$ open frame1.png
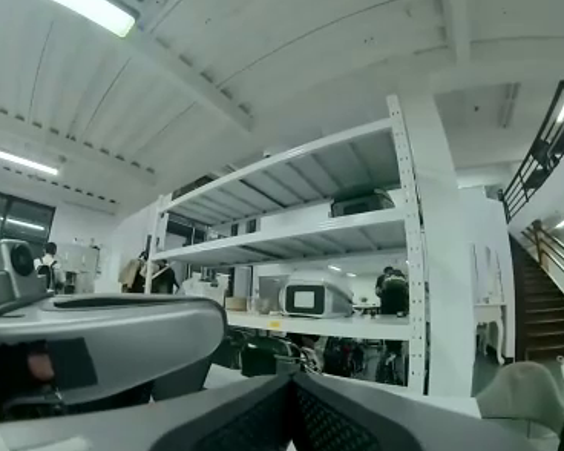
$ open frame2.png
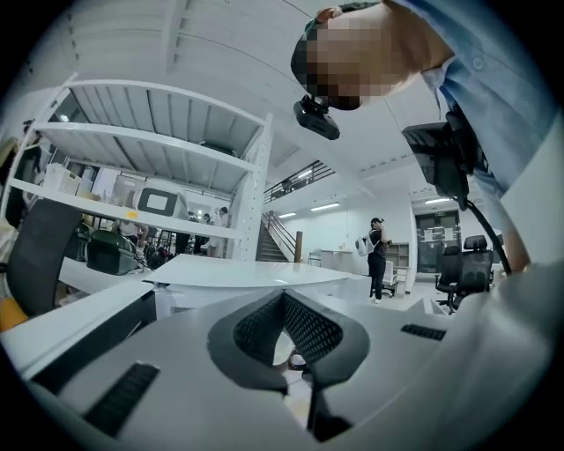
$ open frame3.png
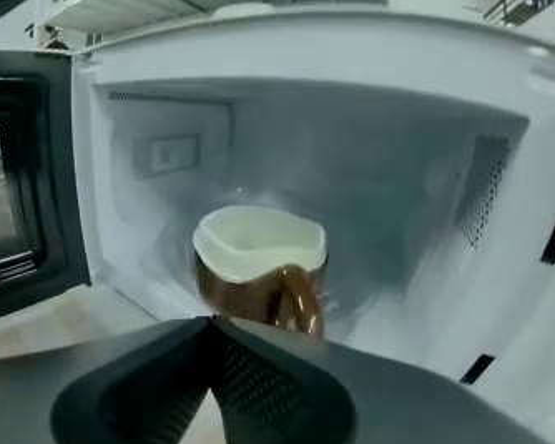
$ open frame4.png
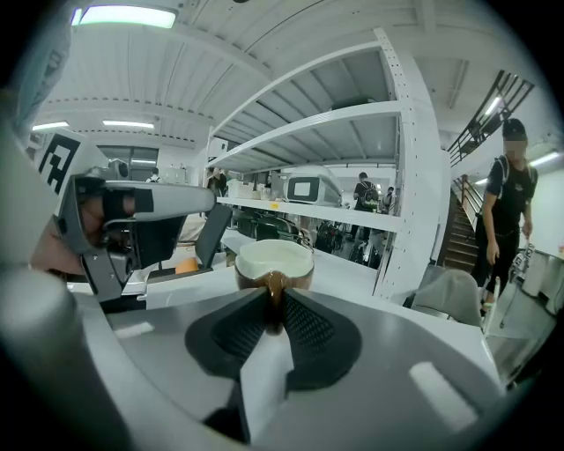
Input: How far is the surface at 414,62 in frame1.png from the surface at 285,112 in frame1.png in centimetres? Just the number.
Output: 116.8
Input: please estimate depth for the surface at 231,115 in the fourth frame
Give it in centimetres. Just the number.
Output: 101.9
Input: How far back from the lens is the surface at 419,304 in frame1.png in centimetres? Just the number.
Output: 63.9
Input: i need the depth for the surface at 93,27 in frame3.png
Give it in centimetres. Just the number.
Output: 105.2
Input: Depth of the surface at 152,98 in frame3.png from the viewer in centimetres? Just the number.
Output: 23.8
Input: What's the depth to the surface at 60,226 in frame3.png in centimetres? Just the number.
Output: 18.0
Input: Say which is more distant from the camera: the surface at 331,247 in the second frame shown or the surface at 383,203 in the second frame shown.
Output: surface at 331,247 in the second frame shown
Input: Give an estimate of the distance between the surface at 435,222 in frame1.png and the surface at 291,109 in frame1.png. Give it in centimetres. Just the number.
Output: 162.4
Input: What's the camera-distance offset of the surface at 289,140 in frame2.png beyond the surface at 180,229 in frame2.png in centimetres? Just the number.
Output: 129.6
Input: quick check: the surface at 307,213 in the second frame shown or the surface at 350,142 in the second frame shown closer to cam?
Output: surface at 350,142 in the second frame shown
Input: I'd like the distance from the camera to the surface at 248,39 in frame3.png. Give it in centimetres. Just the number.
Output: 10.3
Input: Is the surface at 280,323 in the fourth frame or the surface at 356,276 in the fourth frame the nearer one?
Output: surface at 280,323 in the fourth frame
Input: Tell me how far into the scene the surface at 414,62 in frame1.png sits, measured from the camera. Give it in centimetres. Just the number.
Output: 141.1
